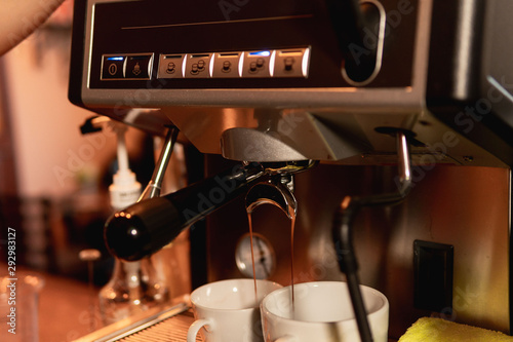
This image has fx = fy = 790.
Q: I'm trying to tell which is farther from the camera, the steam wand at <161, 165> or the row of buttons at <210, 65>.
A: The steam wand
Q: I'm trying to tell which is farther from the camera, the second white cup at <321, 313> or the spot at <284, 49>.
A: The second white cup at <321, 313>
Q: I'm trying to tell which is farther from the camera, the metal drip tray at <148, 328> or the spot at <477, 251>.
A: The metal drip tray at <148, 328>
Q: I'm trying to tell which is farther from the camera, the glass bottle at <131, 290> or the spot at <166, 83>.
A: The glass bottle at <131, 290>
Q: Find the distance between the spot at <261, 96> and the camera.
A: 21.7 inches
